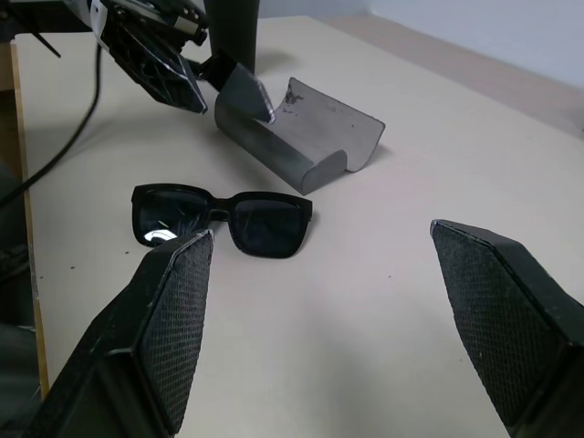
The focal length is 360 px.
Relative to point <403, 159>, point <487, 109> is further back by 12.2cm.
Relative to point <248, 410>, point <317, 170> is further back by 13.4cm.
Relative to point <553, 281>, point <165, 21> is further back by 16.6cm.
The distance between the lens and point <297, 244> is 26.7cm.
Point <487, 109> and point <297, 244> are 39.4cm apart.
In the real scene, point <553, 281> and point <403, 159> are separated by 32.7cm, point to point.
The direct distance between point <165, 21> and point <317, 170> works out to 15.9cm.
